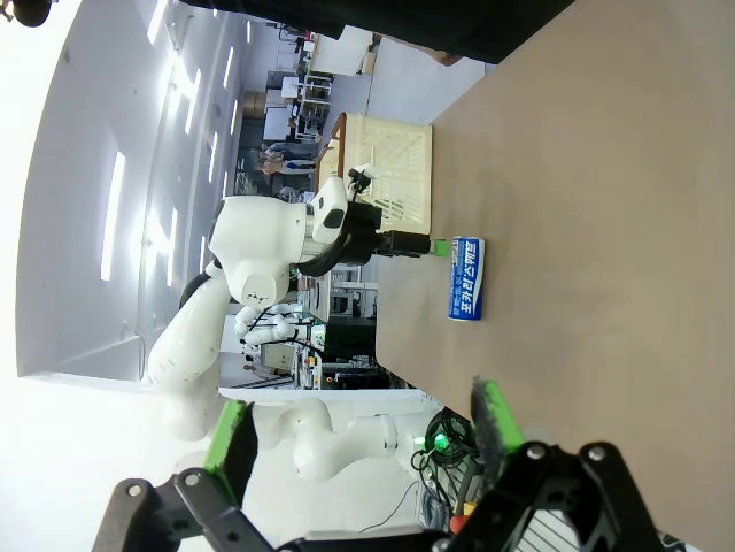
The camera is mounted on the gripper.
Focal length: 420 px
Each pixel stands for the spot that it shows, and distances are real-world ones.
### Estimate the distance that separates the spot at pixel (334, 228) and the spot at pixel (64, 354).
104.0 in

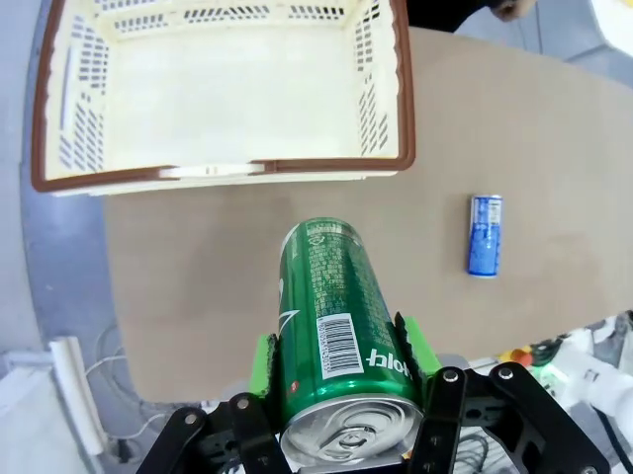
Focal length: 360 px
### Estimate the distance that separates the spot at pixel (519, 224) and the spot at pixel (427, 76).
12.4 in

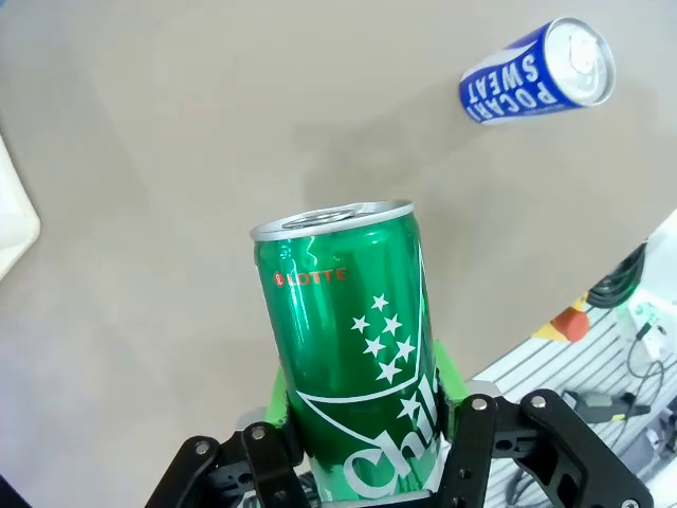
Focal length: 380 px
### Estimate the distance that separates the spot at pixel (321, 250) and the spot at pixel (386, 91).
9.1 in

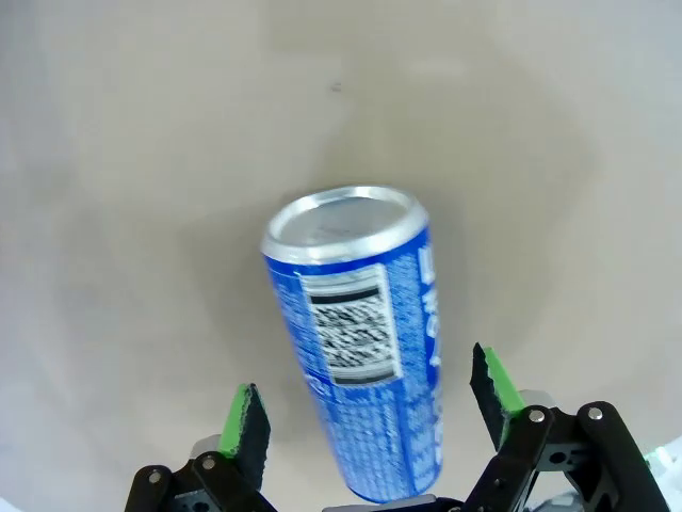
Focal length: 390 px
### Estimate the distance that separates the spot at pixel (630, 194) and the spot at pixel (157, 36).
8.1 in

